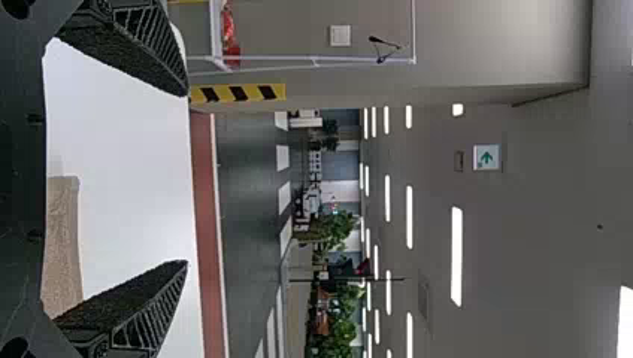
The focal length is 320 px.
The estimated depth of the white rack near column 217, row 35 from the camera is 69.1 inches.
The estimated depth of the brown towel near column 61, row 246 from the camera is 12.0 inches.
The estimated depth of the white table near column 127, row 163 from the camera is 16.6 inches.
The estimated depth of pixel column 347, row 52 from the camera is 80.7 inches.
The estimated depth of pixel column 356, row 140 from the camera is 360.6 inches.
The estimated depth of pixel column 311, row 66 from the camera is 75.0 inches.
